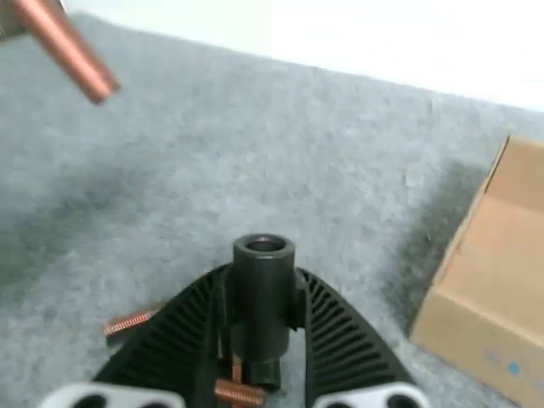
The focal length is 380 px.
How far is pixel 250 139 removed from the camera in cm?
36.3

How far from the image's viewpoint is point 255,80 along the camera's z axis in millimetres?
449

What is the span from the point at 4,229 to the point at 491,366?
335mm

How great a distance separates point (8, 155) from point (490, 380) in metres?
0.424

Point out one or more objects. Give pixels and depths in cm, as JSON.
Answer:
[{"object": "black sleeve", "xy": [262, 315], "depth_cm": 11.5}]

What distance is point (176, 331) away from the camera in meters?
0.091

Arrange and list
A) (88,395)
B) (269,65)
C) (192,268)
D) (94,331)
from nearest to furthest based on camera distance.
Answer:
(88,395), (94,331), (192,268), (269,65)

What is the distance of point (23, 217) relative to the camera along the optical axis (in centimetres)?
30.1

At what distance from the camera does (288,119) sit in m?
0.386

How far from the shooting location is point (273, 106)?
0.405 meters

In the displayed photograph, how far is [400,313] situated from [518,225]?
4.55 inches

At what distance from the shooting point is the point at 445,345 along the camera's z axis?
0.640 ft

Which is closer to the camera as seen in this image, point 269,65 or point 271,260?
point 271,260

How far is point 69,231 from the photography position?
0.286m

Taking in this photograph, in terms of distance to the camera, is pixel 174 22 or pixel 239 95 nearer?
pixel 239 95

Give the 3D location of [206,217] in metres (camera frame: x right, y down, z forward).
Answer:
(-0.058, 0.010, 0.291)

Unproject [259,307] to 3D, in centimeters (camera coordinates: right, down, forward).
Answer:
(-0.7, 3.1, 11.4)

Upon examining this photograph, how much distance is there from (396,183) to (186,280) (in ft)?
0.586
